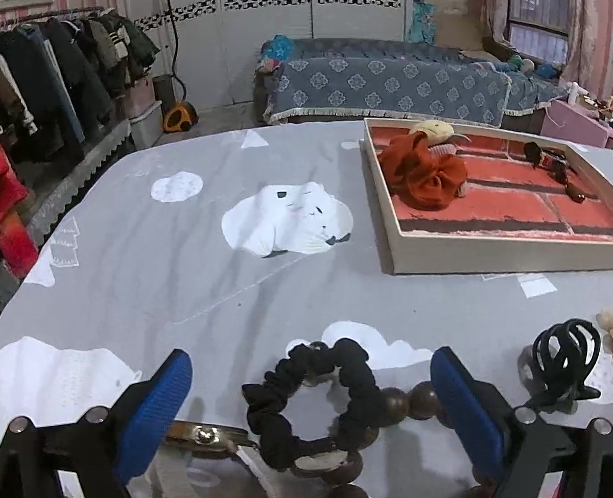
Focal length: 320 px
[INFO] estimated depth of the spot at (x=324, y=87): 1325 millimetres.
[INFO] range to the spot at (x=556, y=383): 117 millimetres.
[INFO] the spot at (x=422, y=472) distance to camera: 115 millimetres.
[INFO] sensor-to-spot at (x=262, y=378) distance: 160 millimetres.
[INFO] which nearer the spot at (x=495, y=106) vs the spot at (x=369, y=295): The spot at (x=369, y=295).
